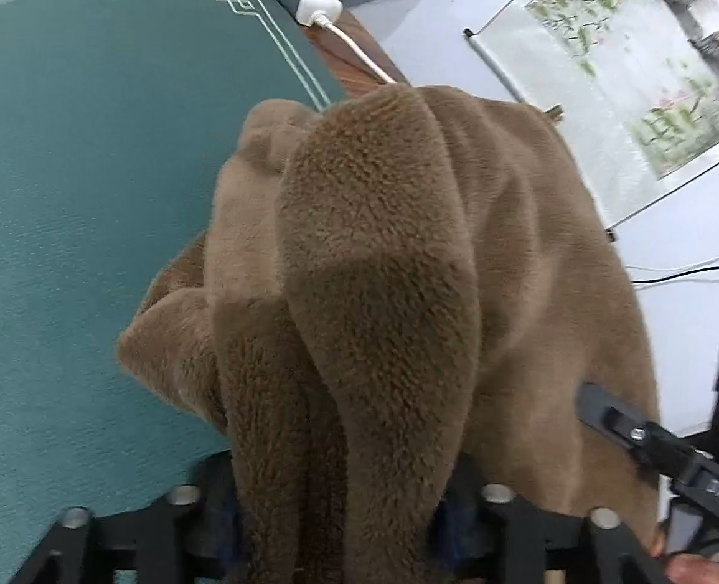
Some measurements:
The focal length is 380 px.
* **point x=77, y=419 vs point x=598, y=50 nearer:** Point x=77, y=419
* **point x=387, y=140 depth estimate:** 72 mm
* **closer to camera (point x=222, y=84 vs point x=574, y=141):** Point x=222, y=84
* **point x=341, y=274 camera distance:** 73 mm
